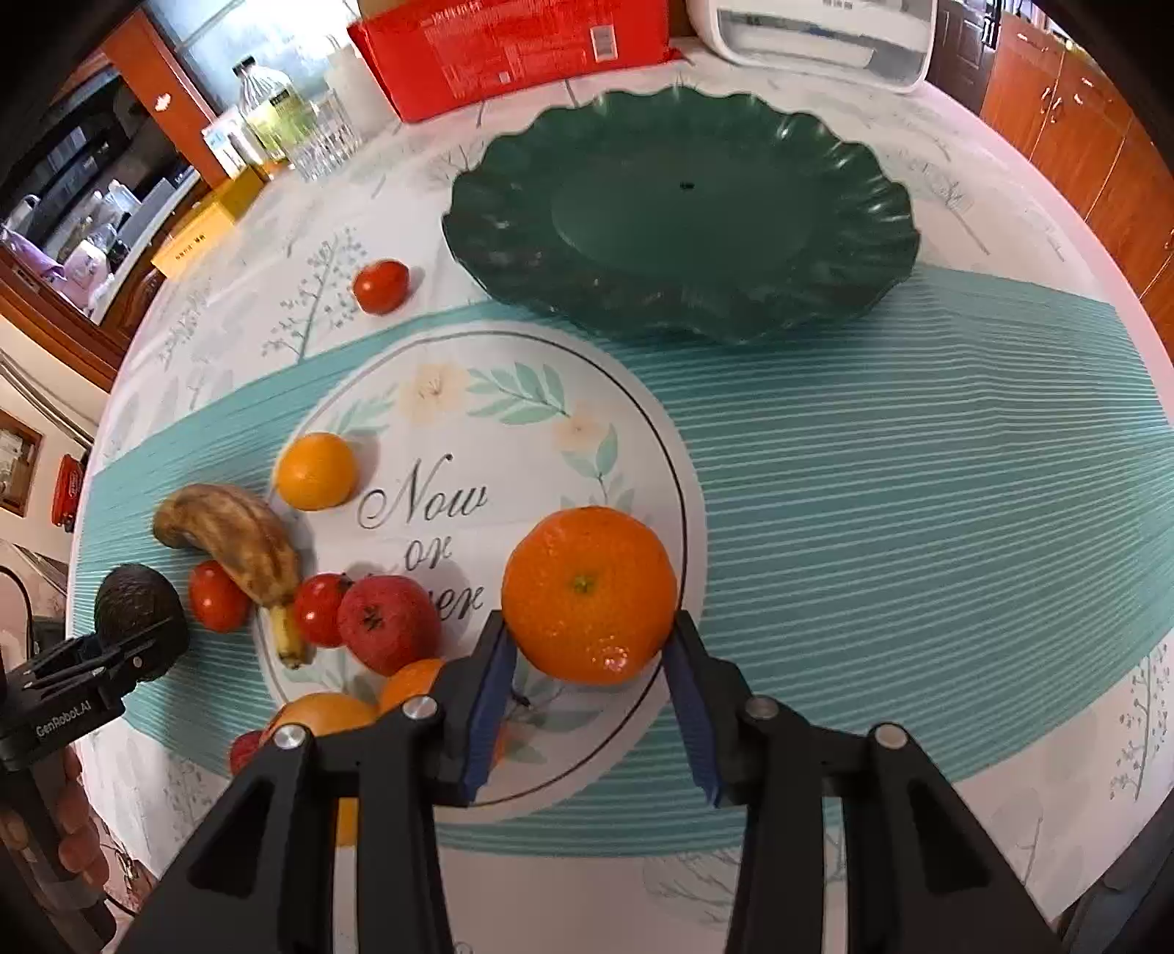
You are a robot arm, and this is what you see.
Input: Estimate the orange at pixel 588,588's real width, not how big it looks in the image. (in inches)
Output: 1.7 inches
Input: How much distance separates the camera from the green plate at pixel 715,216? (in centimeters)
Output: 17.7 centimeters
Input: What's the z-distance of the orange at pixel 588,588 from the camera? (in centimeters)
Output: 10.3 centimeters
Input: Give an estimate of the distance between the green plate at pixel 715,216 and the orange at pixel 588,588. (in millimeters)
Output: 184 millimeters
